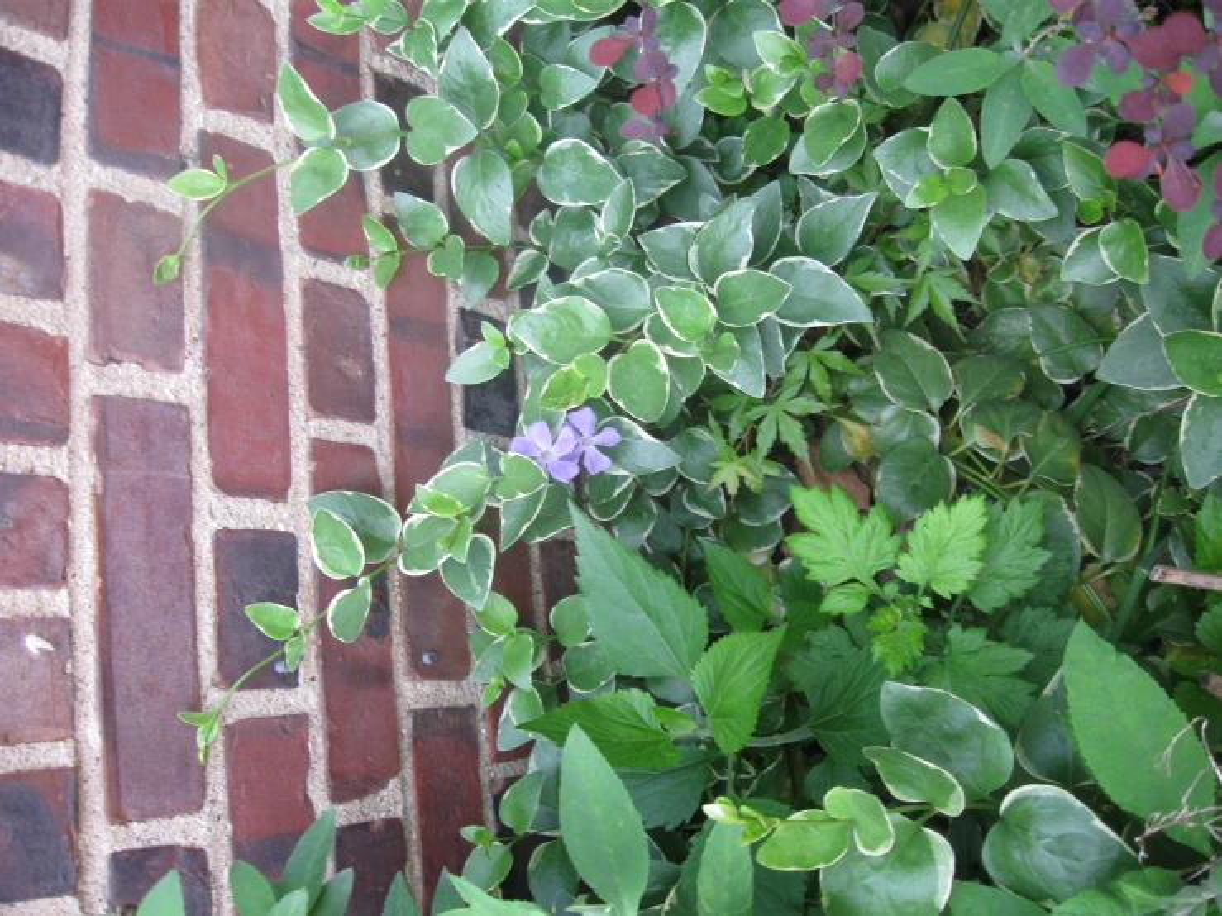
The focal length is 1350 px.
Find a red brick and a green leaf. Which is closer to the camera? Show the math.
Red brick: pixel (144, 609), depth ≈ 62.3 cm
Green leaf: pixel (635, 609), depth ≈ 68.6 cm
Comparison: 62.3 < 68.6
Closer: red brick
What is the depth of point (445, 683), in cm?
73.8
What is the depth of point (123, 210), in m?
0.644
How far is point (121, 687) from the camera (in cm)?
61.1
